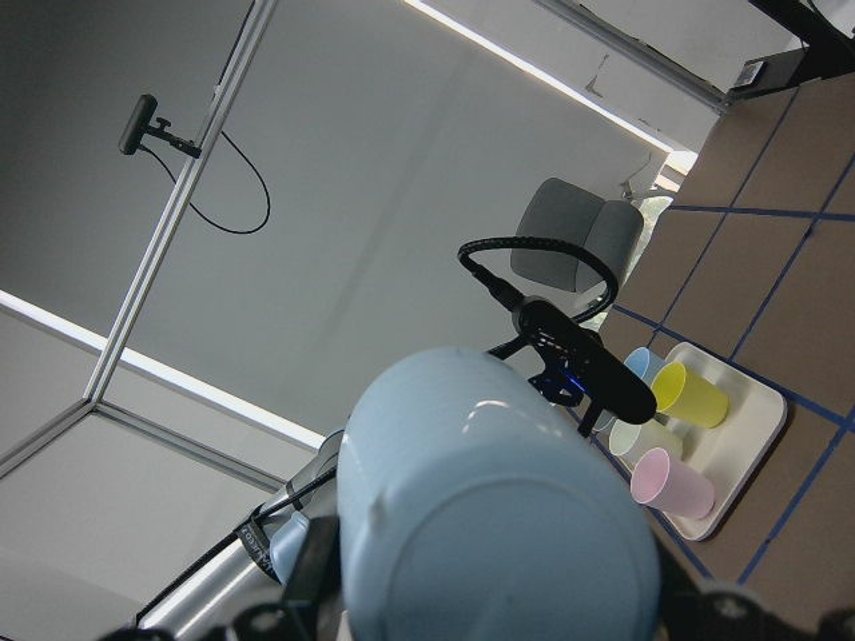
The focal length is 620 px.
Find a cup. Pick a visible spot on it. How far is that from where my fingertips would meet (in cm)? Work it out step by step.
Where the fingertips would meet: at (475, 544), depth ≈ 16.0 cm
Cup: at (669, 486), depth ≈ 77.2 cm
Forward = object depth - fingertip depth = 77.2 - 16.0 = 61.2 cm
Right of the fingertips ≈ 28.6 cm
Down from the fingertips ≈ 14.9 cm
Distance = √(forward² + right² + down²) = √(61.2² + 28.6² + 14.9²) = 69.2 cm
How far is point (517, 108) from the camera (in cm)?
229.1
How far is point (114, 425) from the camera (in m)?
1.389
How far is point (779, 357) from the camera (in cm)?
81.2
